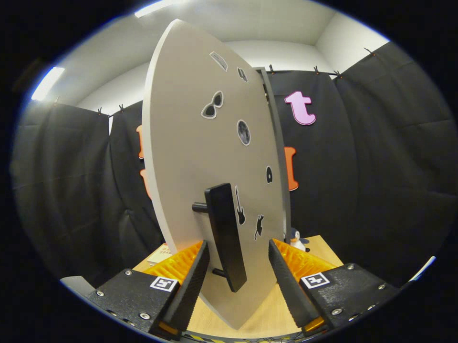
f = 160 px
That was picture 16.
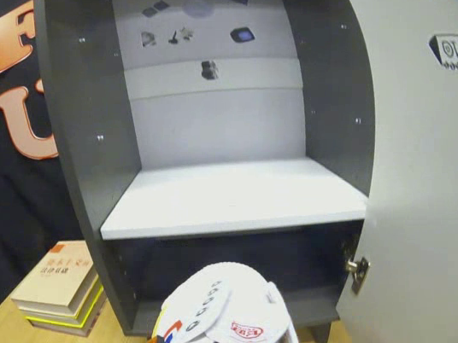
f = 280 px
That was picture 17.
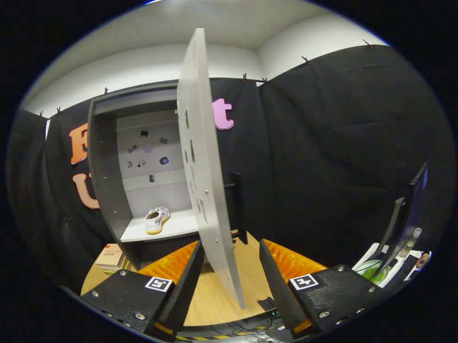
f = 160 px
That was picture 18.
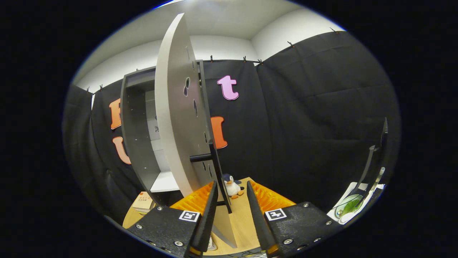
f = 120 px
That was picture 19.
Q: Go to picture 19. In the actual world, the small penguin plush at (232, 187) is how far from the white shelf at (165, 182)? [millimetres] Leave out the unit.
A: 426
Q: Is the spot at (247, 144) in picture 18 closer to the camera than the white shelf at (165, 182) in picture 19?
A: no
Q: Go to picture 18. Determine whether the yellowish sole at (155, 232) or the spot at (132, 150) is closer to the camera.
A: yellowish sole at (155, 232)
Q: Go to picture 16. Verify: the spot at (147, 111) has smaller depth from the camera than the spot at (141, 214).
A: yes
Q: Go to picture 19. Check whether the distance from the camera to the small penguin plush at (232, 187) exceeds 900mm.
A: no
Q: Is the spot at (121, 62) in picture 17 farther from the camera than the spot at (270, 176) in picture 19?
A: no
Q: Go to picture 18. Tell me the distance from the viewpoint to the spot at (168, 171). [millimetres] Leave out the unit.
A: 690
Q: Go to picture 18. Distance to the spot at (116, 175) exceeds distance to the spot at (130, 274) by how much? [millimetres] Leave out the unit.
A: 497
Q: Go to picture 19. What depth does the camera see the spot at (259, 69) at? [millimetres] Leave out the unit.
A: 1134
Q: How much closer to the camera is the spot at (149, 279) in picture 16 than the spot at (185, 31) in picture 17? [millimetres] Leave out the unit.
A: 424
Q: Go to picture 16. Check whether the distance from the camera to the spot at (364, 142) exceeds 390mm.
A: yes
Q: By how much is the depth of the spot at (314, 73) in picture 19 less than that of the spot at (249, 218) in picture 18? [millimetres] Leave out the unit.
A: 479
